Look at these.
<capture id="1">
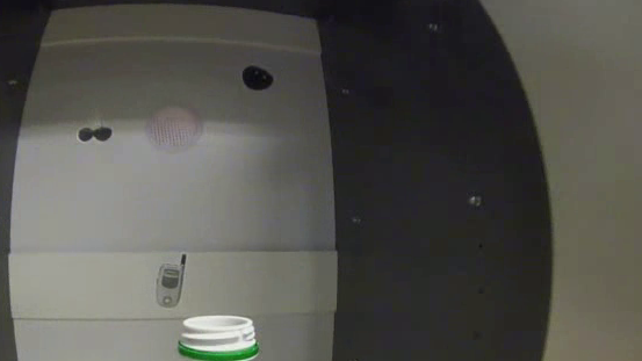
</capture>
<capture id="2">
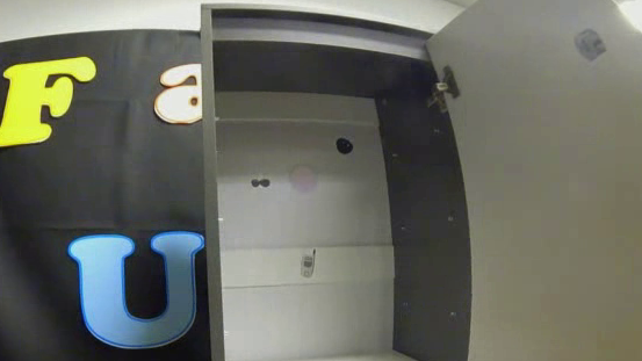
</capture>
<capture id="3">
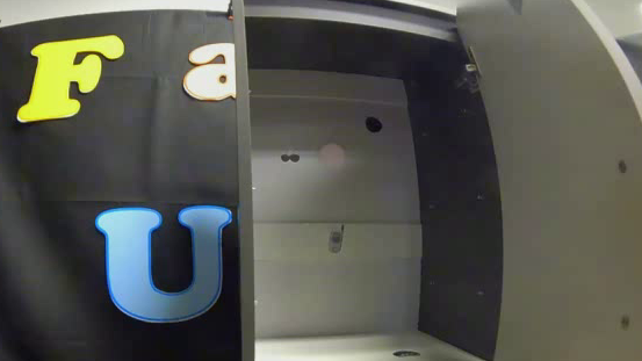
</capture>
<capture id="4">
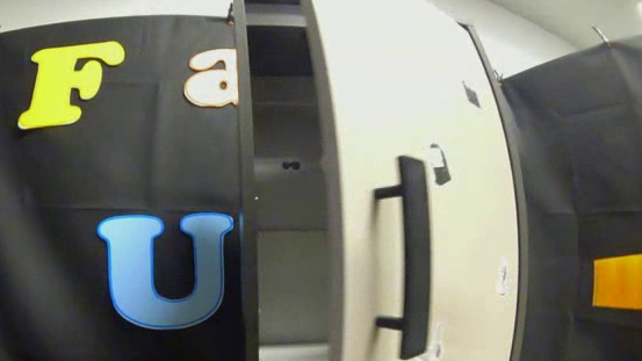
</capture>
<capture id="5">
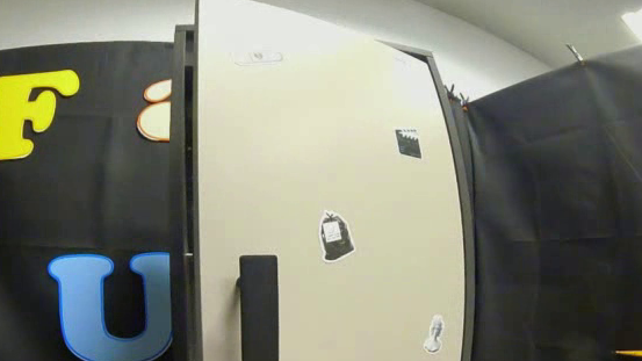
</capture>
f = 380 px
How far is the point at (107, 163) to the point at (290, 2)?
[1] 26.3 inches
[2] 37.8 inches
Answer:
[2]
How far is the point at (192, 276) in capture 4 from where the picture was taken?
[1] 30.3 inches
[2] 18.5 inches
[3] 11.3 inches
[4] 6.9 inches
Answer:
[1]
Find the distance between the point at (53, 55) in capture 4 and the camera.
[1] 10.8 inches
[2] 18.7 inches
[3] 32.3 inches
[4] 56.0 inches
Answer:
[3]
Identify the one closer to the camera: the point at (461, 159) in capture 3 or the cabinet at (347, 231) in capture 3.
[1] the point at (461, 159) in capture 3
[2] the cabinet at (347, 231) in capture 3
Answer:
[1]
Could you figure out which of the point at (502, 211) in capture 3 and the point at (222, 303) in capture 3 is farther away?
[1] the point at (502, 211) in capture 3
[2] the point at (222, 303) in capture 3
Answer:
[2]
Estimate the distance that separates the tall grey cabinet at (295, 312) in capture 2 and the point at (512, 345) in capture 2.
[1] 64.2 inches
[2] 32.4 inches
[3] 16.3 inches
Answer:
[3]
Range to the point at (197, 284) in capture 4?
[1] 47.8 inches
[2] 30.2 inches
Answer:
[2]
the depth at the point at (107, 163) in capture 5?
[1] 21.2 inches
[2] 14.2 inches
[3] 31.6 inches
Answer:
[3]
